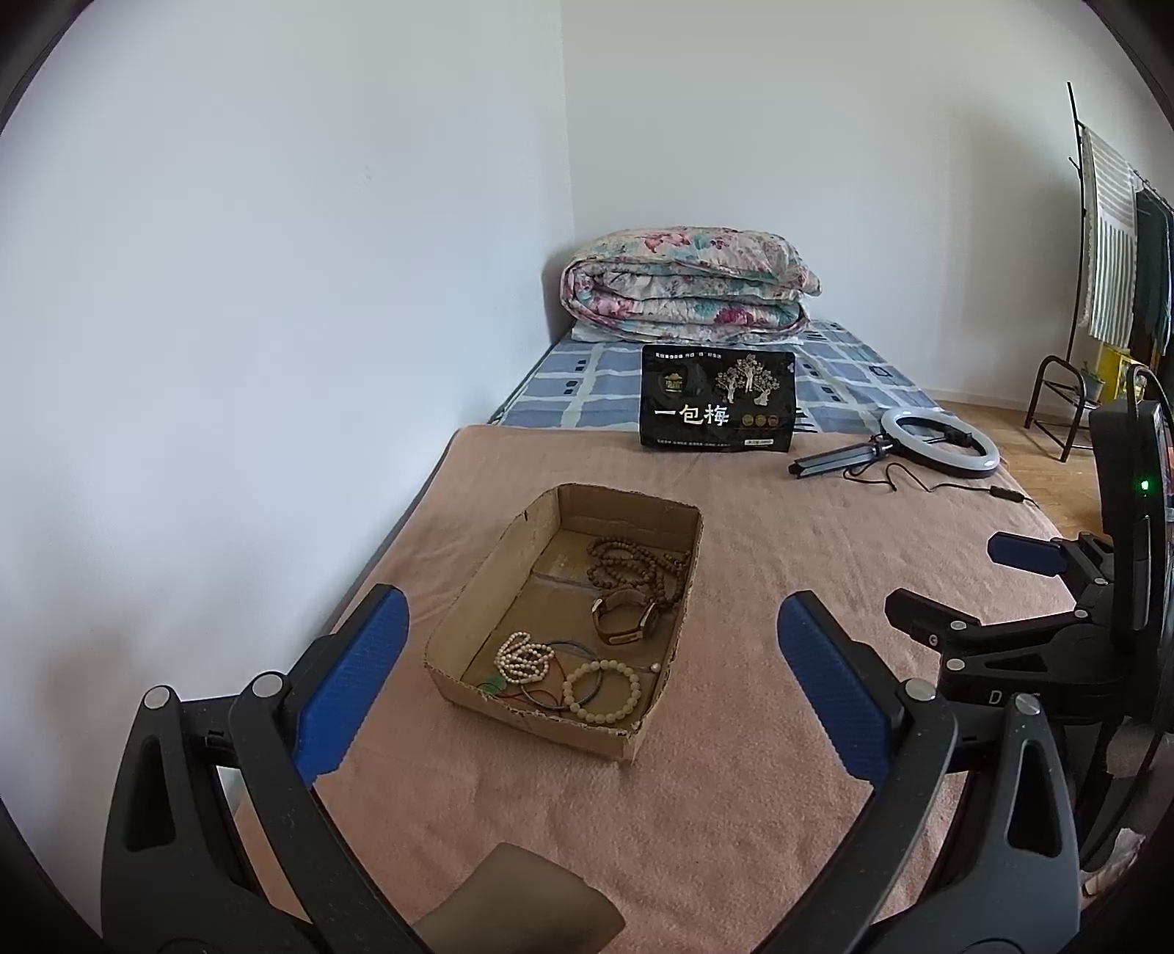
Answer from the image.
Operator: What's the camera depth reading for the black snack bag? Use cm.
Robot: approx. 64.1 cm
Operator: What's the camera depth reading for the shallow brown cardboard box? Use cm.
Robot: approx. 44.3 cm
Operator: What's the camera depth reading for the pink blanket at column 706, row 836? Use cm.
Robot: approx. 22.0 cm
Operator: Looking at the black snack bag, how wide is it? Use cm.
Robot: approx. 15.0 cm
